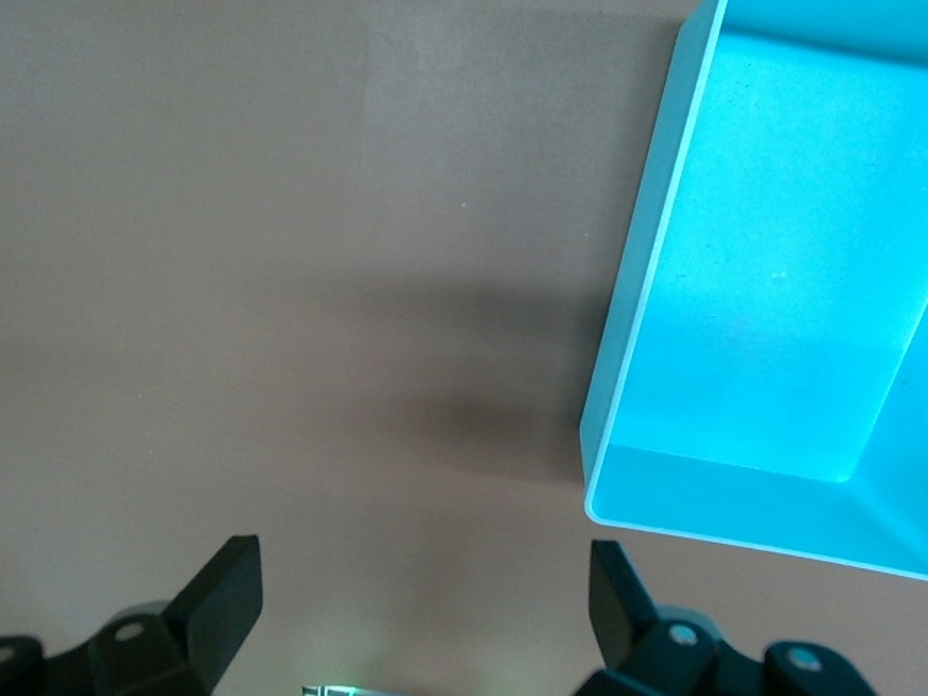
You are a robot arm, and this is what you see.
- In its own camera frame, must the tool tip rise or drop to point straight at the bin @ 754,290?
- up
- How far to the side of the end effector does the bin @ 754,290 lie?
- 8.7 inches to the right
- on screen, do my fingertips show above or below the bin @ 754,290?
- below
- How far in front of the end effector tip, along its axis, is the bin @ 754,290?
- 9.7 inches
